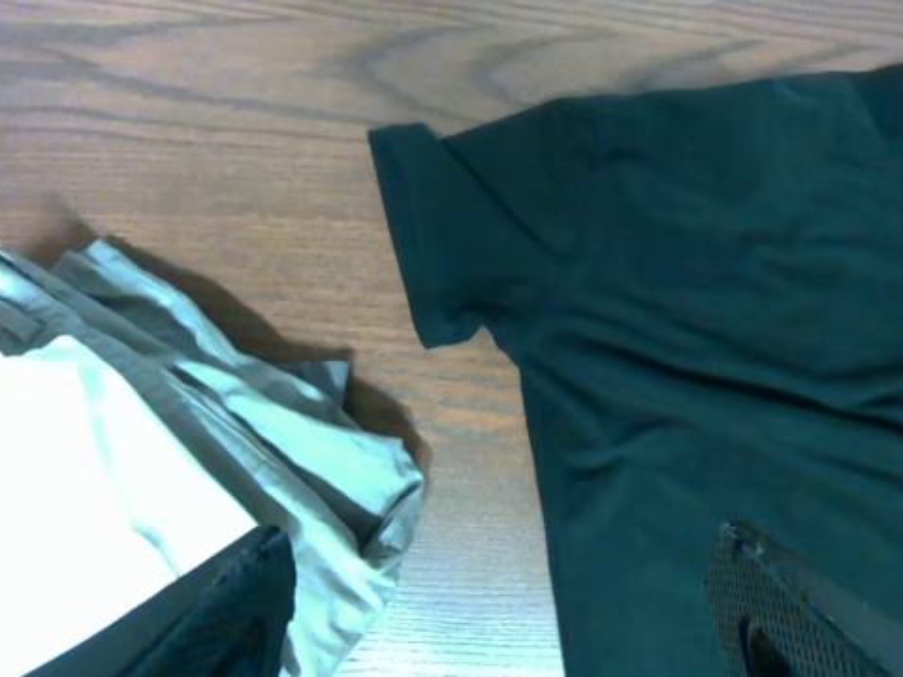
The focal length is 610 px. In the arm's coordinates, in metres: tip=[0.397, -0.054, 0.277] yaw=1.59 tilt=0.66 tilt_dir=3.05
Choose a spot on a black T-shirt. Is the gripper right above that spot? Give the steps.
Black T-shirt: at (779, 320)
Going straight down, the gripper lands at: (459, 485)
Gap right in the picture ≈ 0.209 m
Gap up in the picture ≈ 0.107 m
Picture right, in the arm's axes = (cos(yaw), sin(yaw)) = (cos(1.59), sin(1.59)) = (-0.019, 1.000)
Picture up, in the arm's axes = (-sin(yaw), cos(yaw)) = (-1.000, -0.019)
Move = gap right · picture right + gap up · picture up = 0.209 · (-0.019, 1.000) + 0.107 · (-1.000, -0.019) = (-0.111, 0.207) m
Target = tip + move = (0.397, -0.054) + (-0.111, 0.207) = (0.286, 0.153) m
Distance to move = √((-0.111)² + 0.207²) = 0.235 m
Lined up (within 0.02 m)? 0.235 ≥ 0.02, so no
